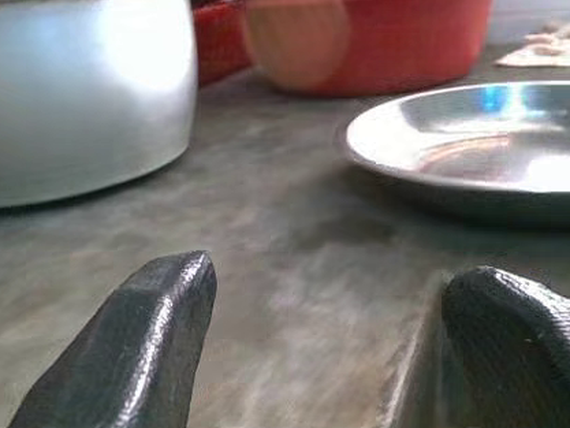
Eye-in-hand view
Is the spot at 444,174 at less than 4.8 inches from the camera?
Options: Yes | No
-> No
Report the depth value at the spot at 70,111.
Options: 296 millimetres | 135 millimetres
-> 296 millimetres
